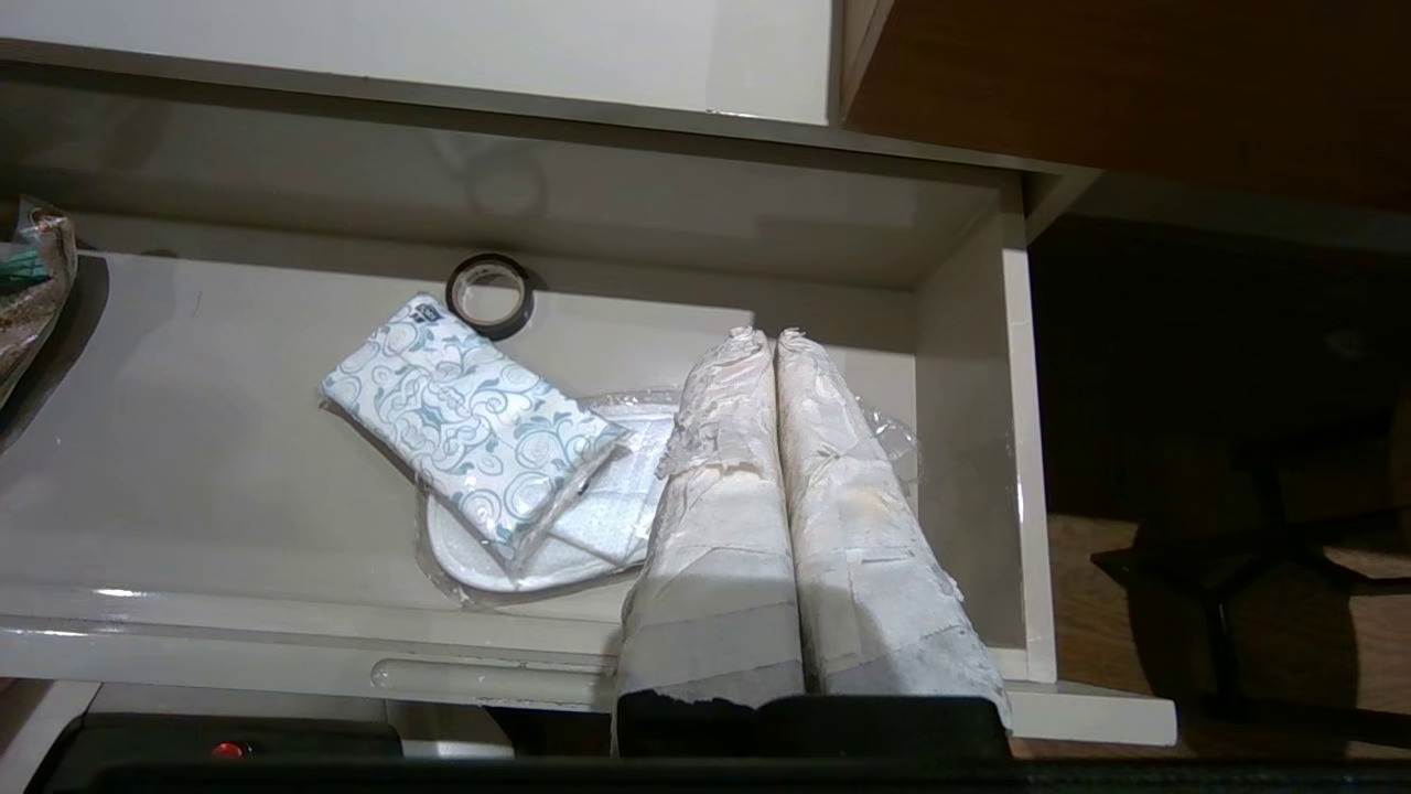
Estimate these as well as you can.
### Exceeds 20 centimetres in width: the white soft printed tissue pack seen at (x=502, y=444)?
no

